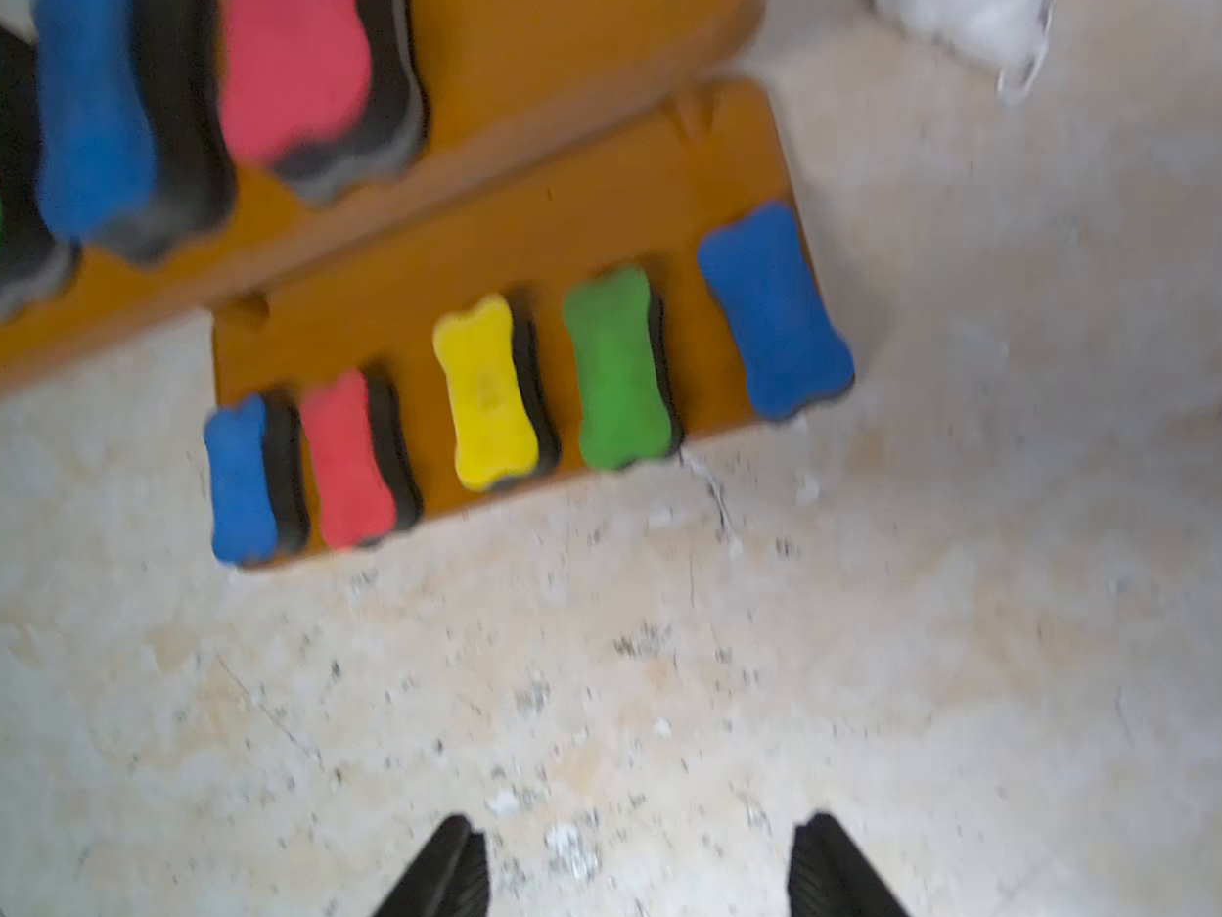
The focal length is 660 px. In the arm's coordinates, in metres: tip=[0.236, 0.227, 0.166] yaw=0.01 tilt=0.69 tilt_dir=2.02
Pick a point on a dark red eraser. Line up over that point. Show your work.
Dark red eraser: at (348, 410)
Where the gripper would land: (763, 690)
Error right in the image ≈ -0.168 m
Error up in the image ≈ 0.103 m
Image right, in the arm's axes = (cos(yaw), sin(yaw)) = (cos(0.01), sin(0.01)) = (1.000, 0.010)
Image up, in the arm's axes = (-sin(yaw), cos(yaw)) = (-0.010, 1.000)
Move = error right × image right + error up × image up = -0.168 × (1.000, 0.010) + 0.103 × (-0.010, 1.000) = (-0.169, 0.101) m
Target = tip + move = (0.236, 0.227) + (-0.169, 0.101) = (0.067, 0.328) m
Length of the move = √((-0.169)² + 0.101²) = 0.197 m
Already lined up (within 0.02 m)? 0.197 ≥ 0.02, so no
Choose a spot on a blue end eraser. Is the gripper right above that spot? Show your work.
Blue end eraser: at (798, 361)
Where the gripper would land: (763, 690)
Error right in the image ≈ 0.018 m
Error up in the image ≈ 0.105 m
Image right, in the arm's axes = (cos(yaw), sin(yaw)) = (cos(0.01), sin(0.01)) = (1.000, 0.010)
Image up, in the arm's axes = (-sin(yaw), cos(yaw)) = (-0.010, 1.000)
Move = error right × image right + error up × image up = 0.018 × (1.000, 0.010) + 0.105 × (-0.010, 1.000) = (0.017, 0.105) m
Target = tip + move = (0.236, 0.227) + (0.017, 0.105) = (0.253, 0.332) m
Length of the move = √(0.017² + 0.105²) = 0.106 m
Lined up (within 0.02 m)? 0.106 ≥ 0.02, so no
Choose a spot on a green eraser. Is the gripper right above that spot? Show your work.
Green eraser: at (616, 316)
Where the gripper would land: (763, 690)
Error right in the image ≈ -0.047 m
Error up in the image ≈ 0.128 m
Image right, in the arm's axes = (cos(yaw), sin(yaw)) = (cos(0.01), sin(0.01)) = (1.000, 0.010)
Image up, in the arm's axes = (-sin(yaw), cos(yaw)) = (-0.010, 1.000)
Move = error right × image right + error up × image up = -0.047 × (1.000, 0.010) + 0.128 × (-0.010, 1.000) = (-0.048, 0.128) m
Target = tip + move = (0.236, 0.227) + (-0.048, 0.128) = (0.188, 0.355) m
Length of the move = √((-0.048)² + 0.128²) = 0.137 m
Lined up (within 0.02 m)? 0.137 ≥ 0.02, so no
